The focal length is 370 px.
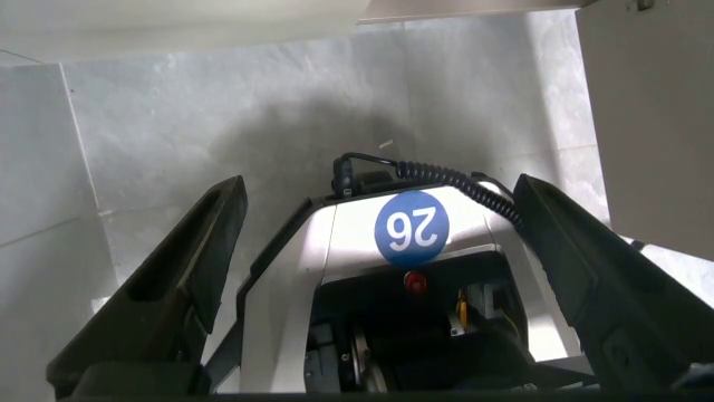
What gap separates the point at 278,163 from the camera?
0.627 meters

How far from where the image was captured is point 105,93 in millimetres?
554

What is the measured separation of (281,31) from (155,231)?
0.406 m

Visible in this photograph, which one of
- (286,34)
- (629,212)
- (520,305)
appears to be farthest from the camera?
(629,212)

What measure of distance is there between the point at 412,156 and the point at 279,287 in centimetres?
35.3

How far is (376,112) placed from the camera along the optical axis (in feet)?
2.096

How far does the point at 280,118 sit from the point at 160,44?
0.767ft

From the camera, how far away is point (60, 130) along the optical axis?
21.18 inches

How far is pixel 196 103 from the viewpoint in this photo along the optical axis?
0.581m

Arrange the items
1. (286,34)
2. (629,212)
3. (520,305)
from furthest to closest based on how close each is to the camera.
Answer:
(629,212) → (520,305) → (286,34)

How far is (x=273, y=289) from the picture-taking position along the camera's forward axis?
17.64 inches

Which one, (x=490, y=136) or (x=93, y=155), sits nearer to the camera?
(x=93, y=155)

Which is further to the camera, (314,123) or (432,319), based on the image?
(314,123)

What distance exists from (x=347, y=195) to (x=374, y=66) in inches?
11.28

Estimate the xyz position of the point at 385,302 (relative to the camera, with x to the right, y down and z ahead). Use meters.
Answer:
(0.041, 0.127, 0.476)

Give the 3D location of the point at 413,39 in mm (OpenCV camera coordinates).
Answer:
(102, -286, 626)

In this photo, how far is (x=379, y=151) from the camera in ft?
2.153

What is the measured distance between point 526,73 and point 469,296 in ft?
1.459

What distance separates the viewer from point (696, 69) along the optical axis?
16.89 inches

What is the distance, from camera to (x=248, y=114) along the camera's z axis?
0.599m

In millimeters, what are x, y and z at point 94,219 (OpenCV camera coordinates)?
(-423, 24, 587)

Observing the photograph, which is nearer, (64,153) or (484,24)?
(64,153)

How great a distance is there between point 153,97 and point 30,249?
26.8 cm
